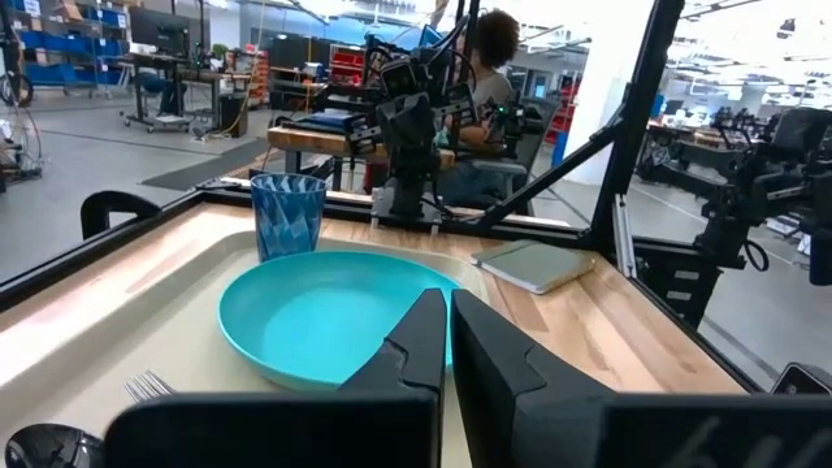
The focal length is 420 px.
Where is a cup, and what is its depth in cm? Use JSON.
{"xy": [287, 194], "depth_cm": 47.5}
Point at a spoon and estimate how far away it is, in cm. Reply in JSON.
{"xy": [47, 446], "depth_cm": 24.5}
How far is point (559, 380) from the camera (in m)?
0.061
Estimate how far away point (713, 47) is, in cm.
440.4
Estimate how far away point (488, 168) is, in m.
1.739
